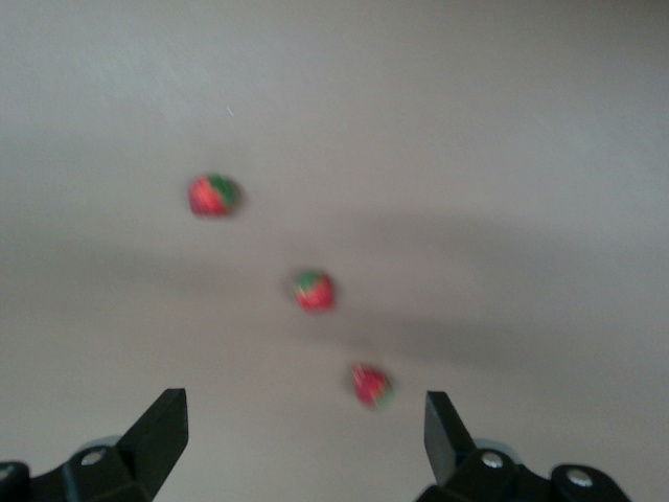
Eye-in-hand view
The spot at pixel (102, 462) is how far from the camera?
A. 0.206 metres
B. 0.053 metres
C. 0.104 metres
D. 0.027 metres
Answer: C
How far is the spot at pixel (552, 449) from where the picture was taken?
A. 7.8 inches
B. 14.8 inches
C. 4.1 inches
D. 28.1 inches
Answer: B
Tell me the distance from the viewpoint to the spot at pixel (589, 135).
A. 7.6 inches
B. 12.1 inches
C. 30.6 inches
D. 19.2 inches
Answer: B
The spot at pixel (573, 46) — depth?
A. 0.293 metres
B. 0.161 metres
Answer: A
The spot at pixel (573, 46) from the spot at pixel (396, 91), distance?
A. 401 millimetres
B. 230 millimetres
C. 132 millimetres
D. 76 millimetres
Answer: C
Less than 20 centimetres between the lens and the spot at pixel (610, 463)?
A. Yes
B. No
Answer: B
